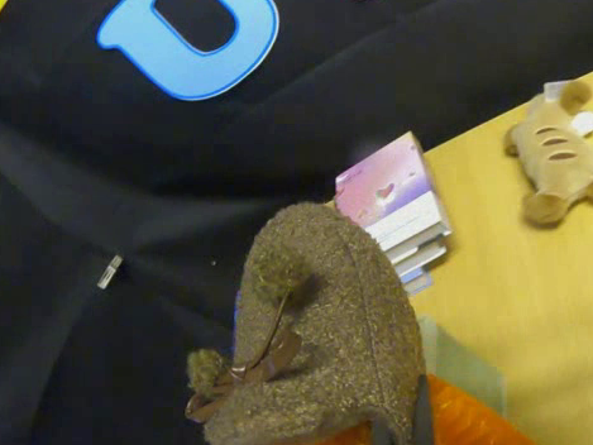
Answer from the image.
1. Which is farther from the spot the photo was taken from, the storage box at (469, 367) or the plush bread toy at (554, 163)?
plush bread toy
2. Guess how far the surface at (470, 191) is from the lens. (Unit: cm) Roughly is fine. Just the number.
62
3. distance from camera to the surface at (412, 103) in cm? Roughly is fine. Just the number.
74
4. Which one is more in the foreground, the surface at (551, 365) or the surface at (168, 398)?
surface at (551, 365)
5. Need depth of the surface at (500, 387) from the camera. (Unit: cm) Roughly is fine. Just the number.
36
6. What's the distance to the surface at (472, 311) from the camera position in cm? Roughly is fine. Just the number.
47
